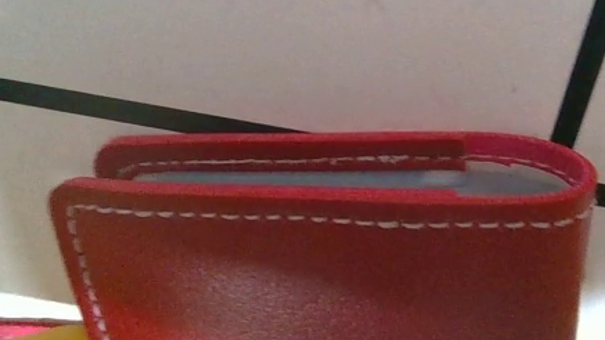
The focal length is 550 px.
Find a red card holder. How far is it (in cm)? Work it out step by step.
Pixel: (294, 324)
Edges: (79, 304), (576, 304)
Size in the image = 576 - 79 = 497 px
Real size ≈ 7.3 cm
Distance from the camera = focal length · real size / size in the image = 550 · 7.3 / 497 = 8.1 cm
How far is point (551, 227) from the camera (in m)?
0.067
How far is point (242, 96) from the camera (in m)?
0.083
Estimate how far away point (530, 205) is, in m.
0.066
